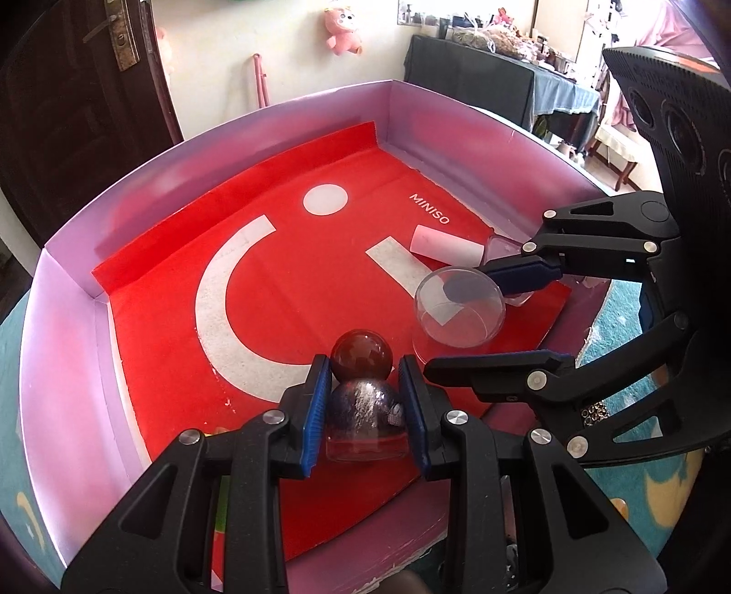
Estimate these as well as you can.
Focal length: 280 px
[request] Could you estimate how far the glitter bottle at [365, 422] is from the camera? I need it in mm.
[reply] 86 millimeters
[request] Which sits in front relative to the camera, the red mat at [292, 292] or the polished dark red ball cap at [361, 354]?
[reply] the polished dark red ball cap
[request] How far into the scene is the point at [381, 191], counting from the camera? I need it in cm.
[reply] 19.7 centimeters
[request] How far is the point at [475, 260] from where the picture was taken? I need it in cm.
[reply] 14.5 centimeters
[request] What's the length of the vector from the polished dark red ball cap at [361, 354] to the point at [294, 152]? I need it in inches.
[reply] 6.2 inches
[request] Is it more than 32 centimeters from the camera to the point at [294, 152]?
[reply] no
